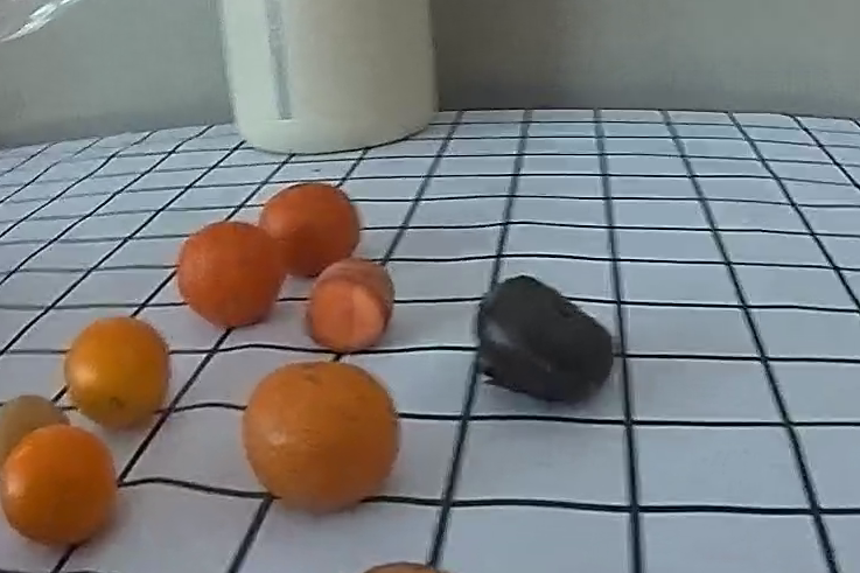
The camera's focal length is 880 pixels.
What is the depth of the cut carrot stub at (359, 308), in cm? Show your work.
Real size ≈ 2.7 cm
Opposite edges: (313, 291), (389, 320)
Size in the image = √((389 − 313)² + (320 − 291)²) = 81 px
Depth = focal length × real size / size in the image = 880 × 2.7 / 81 = 29.3 cm
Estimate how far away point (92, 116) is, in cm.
67.6
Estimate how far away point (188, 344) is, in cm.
31.1
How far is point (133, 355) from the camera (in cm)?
25.6
